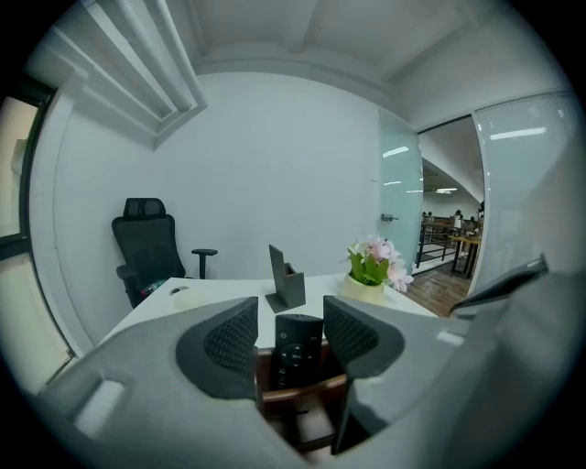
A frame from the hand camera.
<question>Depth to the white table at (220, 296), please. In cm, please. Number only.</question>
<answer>35.6</answer>
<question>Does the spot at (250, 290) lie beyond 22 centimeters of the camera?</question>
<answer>Yes</answer>
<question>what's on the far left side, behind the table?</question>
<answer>black office chair</answer>
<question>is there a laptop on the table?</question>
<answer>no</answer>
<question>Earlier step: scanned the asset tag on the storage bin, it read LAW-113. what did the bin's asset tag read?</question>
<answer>The bin's asset tag read LAW-113.</answer>
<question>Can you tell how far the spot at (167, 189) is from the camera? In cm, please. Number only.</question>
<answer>94.4</answer>
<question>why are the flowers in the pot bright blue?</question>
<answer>They're not blue, the flowers are pink and white.</answer>
